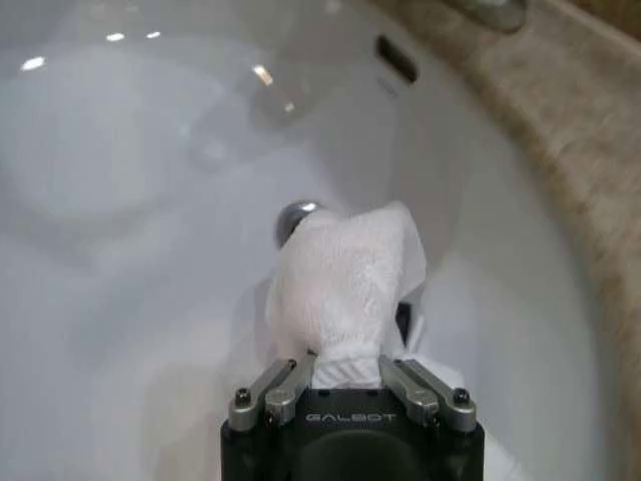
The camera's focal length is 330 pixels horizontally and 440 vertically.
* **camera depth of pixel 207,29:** 363 mm
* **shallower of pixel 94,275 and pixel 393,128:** pixel 94,275
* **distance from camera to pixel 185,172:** 319 mm
